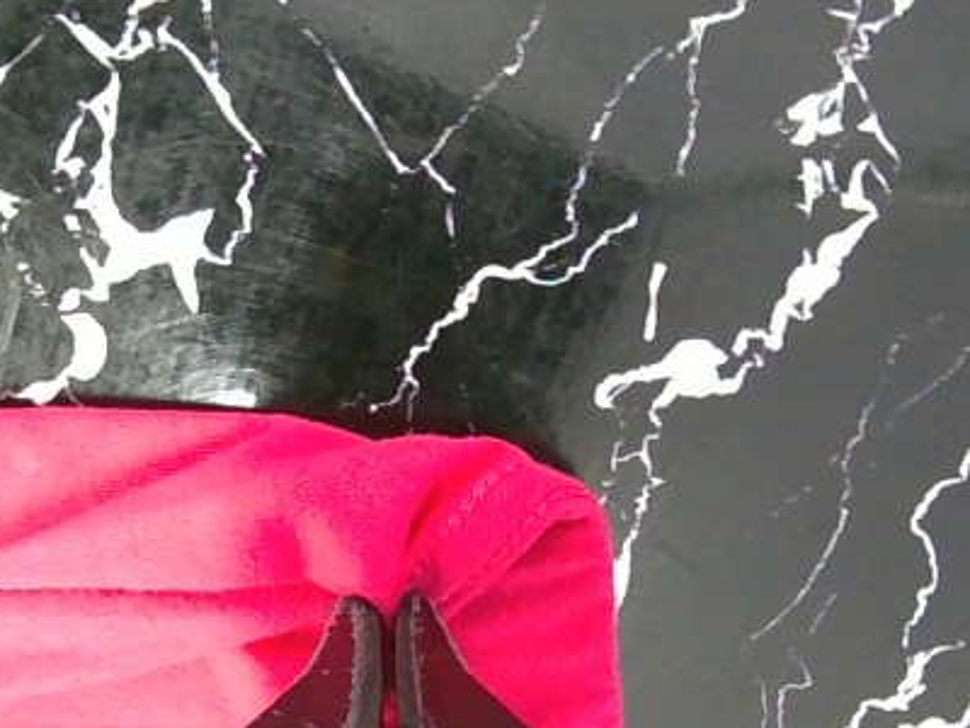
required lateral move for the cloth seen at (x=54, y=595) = left
